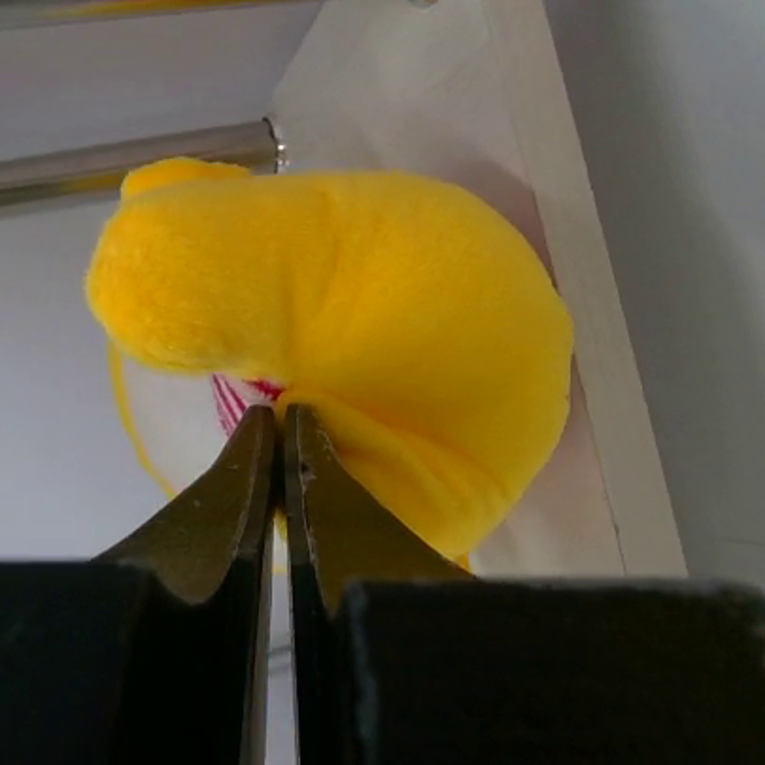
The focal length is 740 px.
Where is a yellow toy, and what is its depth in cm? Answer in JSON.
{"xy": [357, 312], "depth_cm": 13.2}
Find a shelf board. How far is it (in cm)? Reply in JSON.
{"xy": [558, 218], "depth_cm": 16.1}
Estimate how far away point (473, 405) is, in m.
0.14
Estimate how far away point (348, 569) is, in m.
0.07
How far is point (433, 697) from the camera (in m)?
0.03
